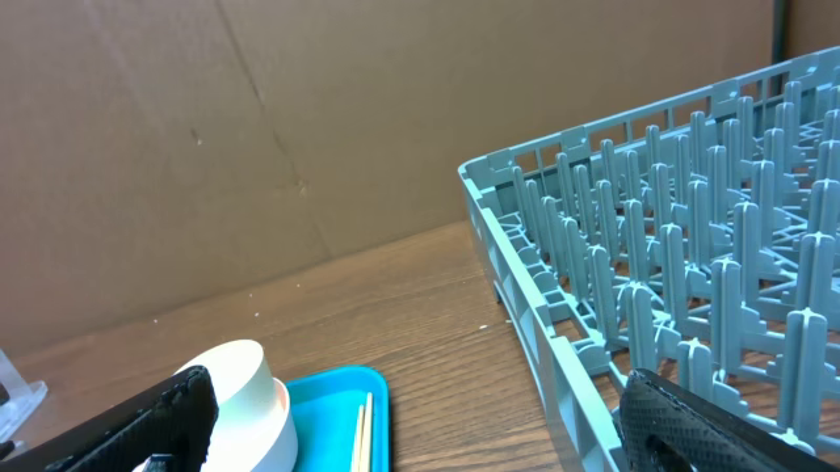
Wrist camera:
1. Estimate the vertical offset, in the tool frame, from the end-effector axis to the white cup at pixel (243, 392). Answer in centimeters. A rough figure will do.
Down 14 centimeters.
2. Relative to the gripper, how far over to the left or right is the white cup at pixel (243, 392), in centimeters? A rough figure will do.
Left 12 centimeters.
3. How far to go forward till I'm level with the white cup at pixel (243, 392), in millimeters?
143 millimeters.
